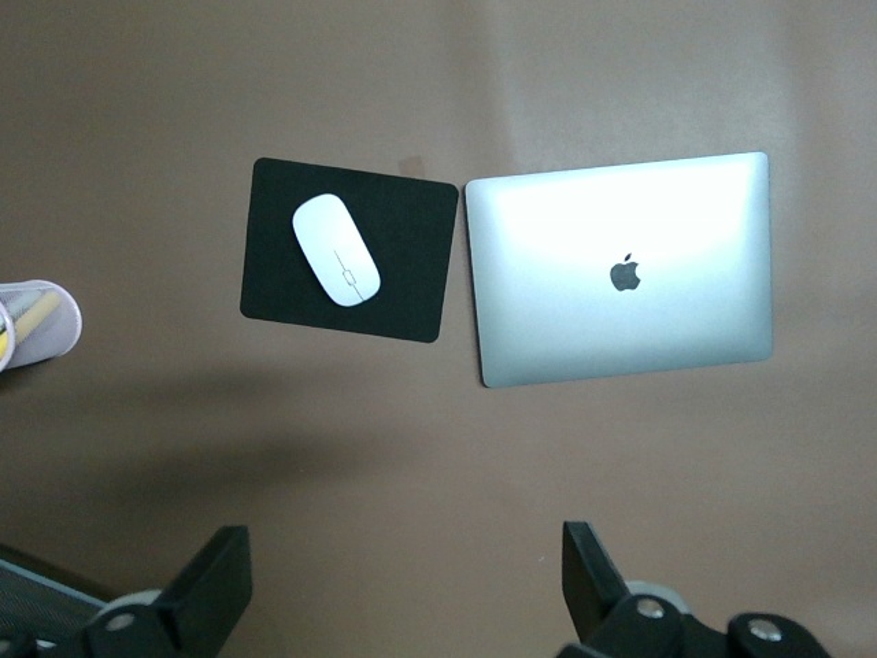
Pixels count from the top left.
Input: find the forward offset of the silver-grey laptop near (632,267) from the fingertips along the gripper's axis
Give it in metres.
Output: 0.382 metres.
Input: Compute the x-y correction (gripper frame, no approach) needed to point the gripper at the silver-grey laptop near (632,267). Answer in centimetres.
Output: The alignment correction needed for the silver-grey laptop near (632,267) in gripper coordinates is 20.1 centimetres to the right and 9.7 centimetres up.
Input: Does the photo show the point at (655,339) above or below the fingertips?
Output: In the photo, the point at (655,339) is above the fingertips.
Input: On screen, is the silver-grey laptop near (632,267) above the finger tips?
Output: Yes.
